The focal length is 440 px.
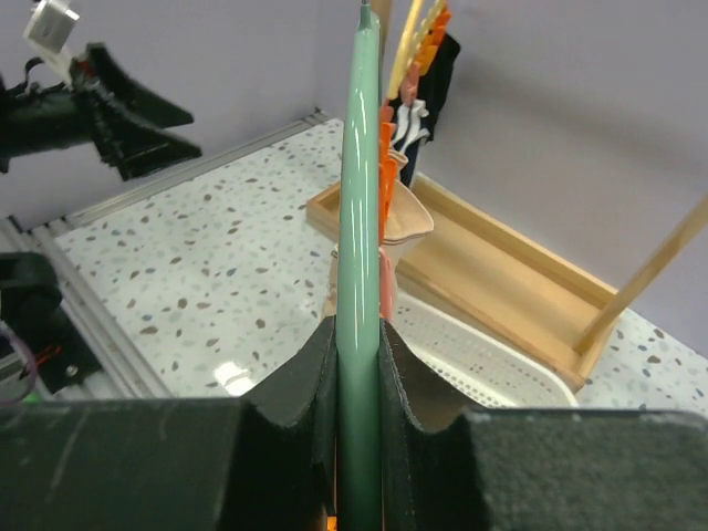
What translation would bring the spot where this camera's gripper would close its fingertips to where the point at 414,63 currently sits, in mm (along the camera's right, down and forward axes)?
(70, -295, 426)

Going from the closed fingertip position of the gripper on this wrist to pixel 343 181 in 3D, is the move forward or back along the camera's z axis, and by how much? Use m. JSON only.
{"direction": "back", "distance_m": 0.019}

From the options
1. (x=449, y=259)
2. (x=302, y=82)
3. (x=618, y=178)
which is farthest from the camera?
(x=302, y=82)

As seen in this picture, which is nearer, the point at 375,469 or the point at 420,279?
the point at 375,469

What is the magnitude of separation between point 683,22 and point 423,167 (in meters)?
0.536

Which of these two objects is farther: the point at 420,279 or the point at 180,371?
the point at 420,279

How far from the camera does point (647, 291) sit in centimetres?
78.4

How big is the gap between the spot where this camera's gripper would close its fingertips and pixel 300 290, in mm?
623

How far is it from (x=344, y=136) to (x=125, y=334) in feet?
2.156

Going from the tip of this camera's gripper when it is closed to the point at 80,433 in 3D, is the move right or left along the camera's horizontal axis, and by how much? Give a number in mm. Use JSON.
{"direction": "left", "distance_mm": 20}

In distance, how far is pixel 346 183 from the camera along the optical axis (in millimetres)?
129

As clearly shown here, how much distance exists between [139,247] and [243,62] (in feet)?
1.533

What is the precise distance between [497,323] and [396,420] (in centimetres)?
67.2

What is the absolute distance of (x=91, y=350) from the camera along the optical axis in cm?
64.1

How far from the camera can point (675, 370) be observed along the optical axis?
2.431 ft

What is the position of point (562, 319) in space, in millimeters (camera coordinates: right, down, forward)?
(359, 84, 778)

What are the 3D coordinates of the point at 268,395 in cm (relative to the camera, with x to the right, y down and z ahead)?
(-1.8, 2.3, 8.1)

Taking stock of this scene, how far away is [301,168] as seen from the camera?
3.229 feet

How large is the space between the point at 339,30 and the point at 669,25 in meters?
0.667

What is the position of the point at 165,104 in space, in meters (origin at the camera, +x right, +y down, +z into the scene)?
(-0.238, -0.202, 0.520)

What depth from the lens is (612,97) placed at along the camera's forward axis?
0.670m

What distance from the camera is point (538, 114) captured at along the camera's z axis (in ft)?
2.511

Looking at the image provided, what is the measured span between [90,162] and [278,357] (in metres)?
0.552

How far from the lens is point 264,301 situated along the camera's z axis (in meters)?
0.738

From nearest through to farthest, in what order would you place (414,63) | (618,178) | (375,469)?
(375,469) < (414,63) < (618,178)

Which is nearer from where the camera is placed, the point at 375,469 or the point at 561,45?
the point at 375,469

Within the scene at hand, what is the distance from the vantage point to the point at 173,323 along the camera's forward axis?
2.266ft
